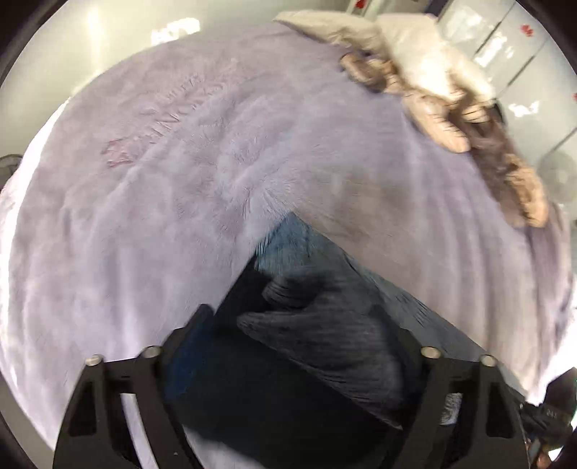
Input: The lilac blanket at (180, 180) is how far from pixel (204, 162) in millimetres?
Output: 27 mm.
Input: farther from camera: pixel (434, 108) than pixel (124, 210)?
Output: Yes.
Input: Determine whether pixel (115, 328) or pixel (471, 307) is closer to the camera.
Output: Pixel (115, 328).
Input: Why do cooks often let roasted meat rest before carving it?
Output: Resting helps the meat hold on to more of its juices when it is cut.
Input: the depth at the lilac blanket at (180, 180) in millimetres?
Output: 166 mm.
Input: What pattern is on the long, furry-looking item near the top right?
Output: It has blotchy patches of tan and dark brown.
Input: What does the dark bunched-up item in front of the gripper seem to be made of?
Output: It seems to be made of soft fabric.
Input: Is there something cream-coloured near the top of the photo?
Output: Yes, a cream-coloured, soft-looking item lies near the top.
